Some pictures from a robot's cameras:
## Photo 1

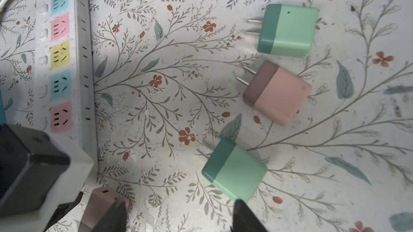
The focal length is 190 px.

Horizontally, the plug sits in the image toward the right.
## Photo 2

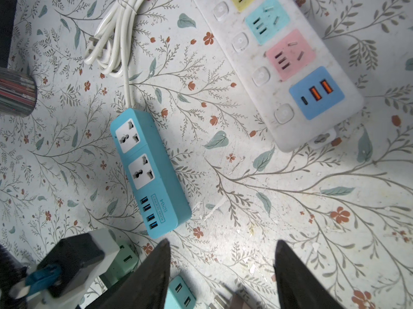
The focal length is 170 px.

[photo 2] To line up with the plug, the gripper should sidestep right.
